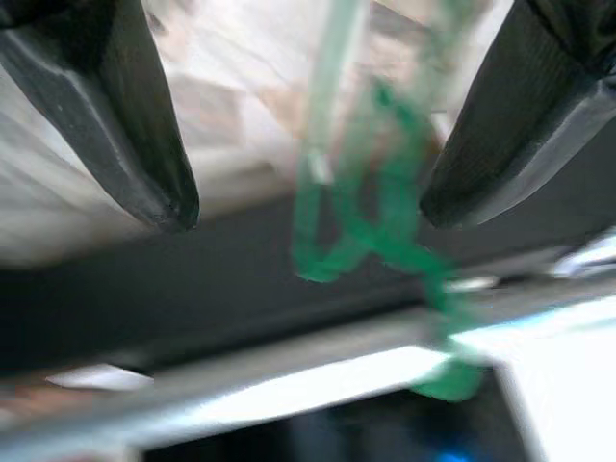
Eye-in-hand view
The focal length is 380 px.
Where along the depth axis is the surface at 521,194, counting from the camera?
7.7 centimeters.

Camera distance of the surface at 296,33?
87.3 centimeters.

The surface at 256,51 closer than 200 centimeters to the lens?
Yep.

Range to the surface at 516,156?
7.0 centimeters.

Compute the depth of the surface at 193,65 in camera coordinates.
89.1 centimeters.

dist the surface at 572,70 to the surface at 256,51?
93.9 centimeters.

